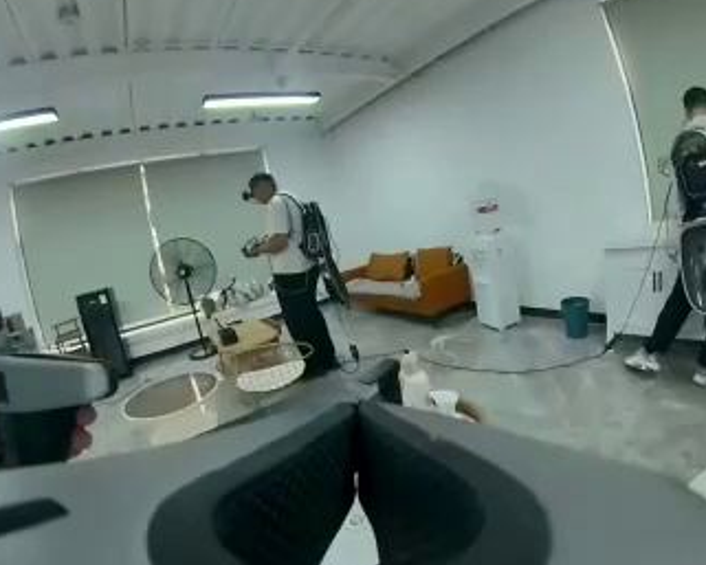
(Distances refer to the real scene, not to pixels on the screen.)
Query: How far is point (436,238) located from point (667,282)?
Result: 2.15 metres
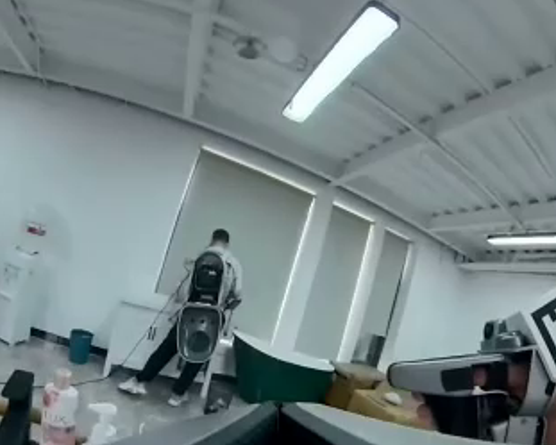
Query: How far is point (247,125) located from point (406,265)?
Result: 2.80 metres
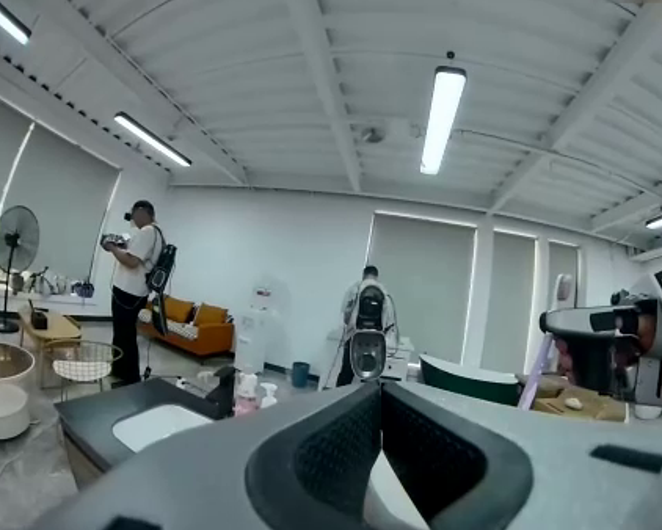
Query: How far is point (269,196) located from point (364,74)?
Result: 2.42 metres
